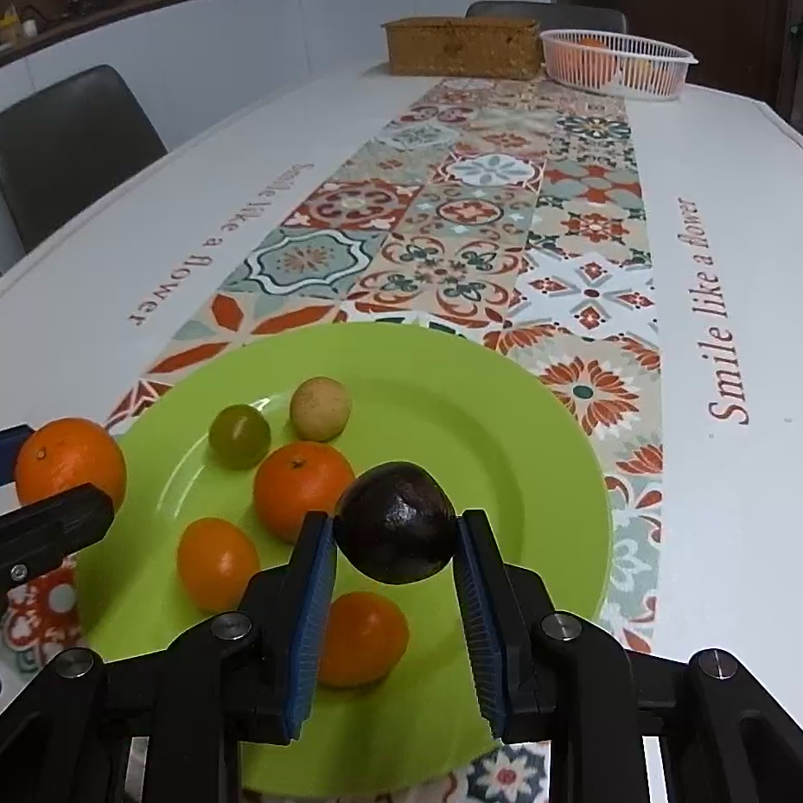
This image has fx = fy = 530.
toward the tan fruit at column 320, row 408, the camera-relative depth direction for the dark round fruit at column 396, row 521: farther
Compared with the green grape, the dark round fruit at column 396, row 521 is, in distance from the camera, closer.
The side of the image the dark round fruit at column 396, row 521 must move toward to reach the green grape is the left.
